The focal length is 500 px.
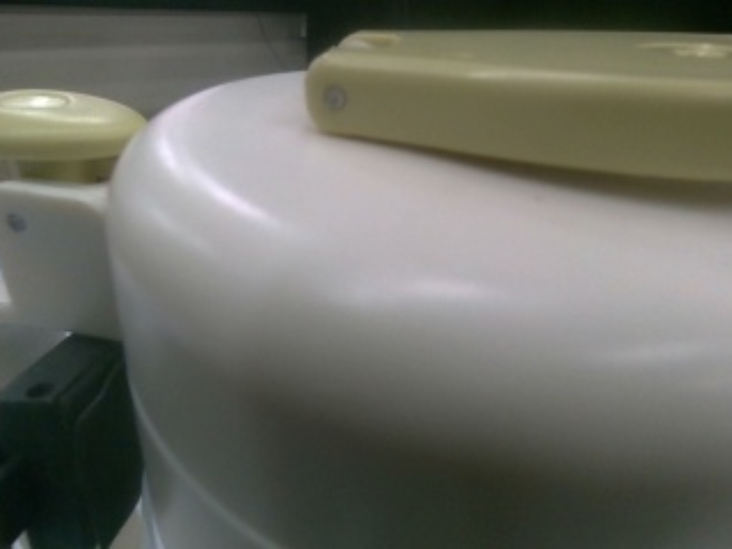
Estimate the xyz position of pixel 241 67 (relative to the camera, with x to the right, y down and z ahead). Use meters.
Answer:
(-0.338, -0.561, 1.329)

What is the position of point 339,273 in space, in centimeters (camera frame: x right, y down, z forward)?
(-0.2, 0.0, 4.6)

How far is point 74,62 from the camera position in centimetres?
109.9

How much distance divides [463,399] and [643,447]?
15mm

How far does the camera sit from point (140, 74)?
3.904ft

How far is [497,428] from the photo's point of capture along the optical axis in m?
0.041

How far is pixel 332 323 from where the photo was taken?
44 mm

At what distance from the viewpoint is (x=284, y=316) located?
0.045m

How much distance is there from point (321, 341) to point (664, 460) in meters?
0.030

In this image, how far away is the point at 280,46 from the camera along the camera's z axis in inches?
53.84

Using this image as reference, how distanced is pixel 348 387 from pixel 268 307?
10 millimetres

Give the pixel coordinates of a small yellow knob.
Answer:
(46, 124)

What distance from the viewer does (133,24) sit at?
113.4cm

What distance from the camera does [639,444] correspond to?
0.134 ft
